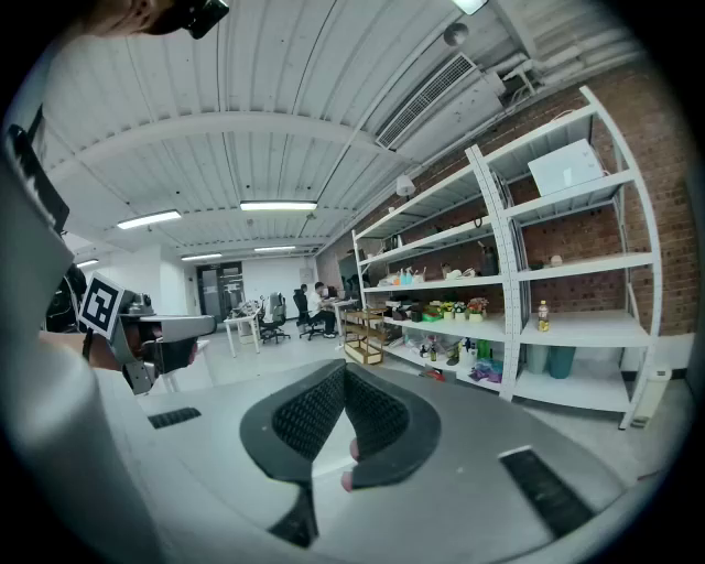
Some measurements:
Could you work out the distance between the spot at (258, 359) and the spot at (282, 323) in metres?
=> 1.28
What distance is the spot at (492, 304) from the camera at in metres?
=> 1.45
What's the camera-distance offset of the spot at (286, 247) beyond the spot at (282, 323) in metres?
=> 0.88
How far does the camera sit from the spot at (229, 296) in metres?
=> 5.34
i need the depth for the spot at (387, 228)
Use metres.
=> 2.32
